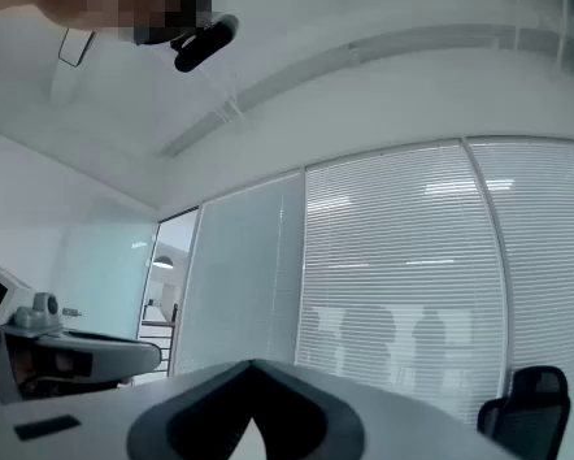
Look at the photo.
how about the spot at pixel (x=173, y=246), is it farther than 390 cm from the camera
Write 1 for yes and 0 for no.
0
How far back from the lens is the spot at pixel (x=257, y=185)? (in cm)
Approx. 171.4 cm
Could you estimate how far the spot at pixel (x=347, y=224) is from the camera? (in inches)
Approx. 47.5 in
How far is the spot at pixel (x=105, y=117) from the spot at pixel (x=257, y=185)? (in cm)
Approx. 245.3 cm
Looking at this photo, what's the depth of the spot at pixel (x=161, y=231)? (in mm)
Approx. 2407 mm
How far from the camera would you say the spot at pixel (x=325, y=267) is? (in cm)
Approx. 115.3 cm
